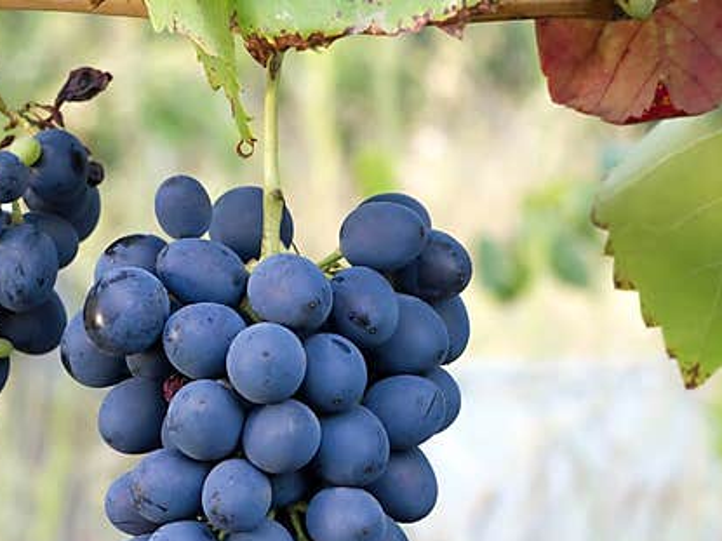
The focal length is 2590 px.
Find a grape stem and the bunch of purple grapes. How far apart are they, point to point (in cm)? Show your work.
Grape stem: at (272, 160), depth ≈ 71.0 cm
Bunch of purple grapes: at (267, 468), depth ≈ 69.5 cm
Offset across the image ≈ 8.5 cm
Depth offset = 71.0 - 69.5 = 1.5 cm
Straight-line distance = √(offset across the image² + depth offset²) = √(8.5² + 1.5²) = 8.6 cm
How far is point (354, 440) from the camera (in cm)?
70.4
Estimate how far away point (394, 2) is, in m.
0.713
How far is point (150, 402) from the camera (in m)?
0.725
